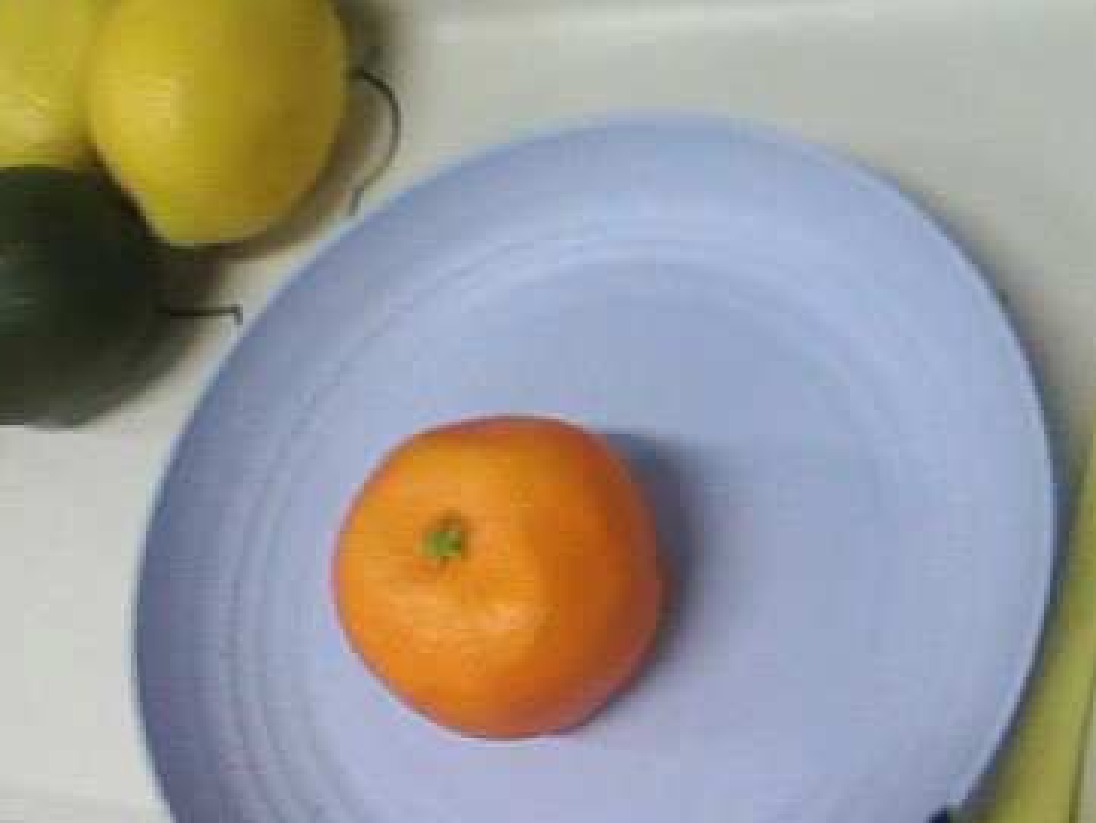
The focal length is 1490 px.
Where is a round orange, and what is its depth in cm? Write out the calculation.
Position in the image: (493, 581)
Edge pixels: (335, 577), (660, 577)
Apparent span = 660 - 335 = 325 px
True span ~ 7.2 cm
Depth = focal length * true span / apparent span = 1490 * 7.2 / 325 = 33.0 cm
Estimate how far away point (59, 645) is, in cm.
42.8
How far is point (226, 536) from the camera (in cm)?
39.3
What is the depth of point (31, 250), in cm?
39.1
